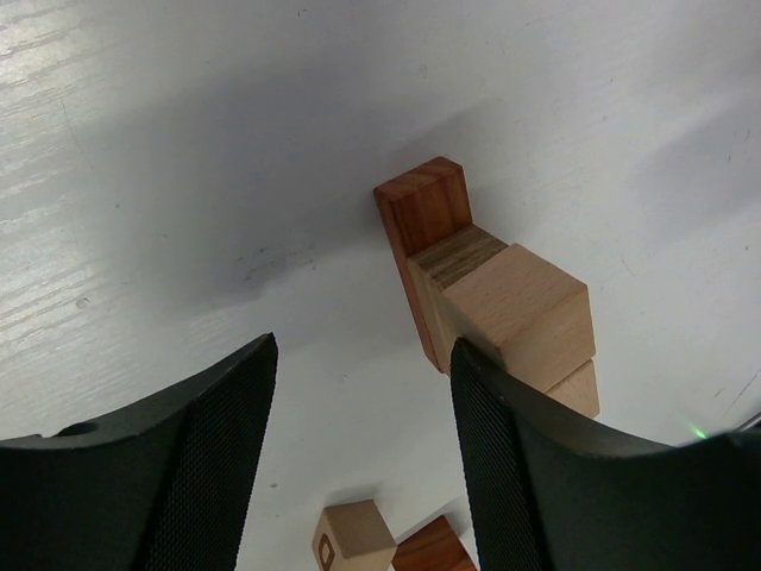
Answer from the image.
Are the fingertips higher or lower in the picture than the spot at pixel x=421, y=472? higher
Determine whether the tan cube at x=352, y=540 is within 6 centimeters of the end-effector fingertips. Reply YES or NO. NO
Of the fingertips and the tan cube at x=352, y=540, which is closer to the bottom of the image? the tan cube at x=352, y=540
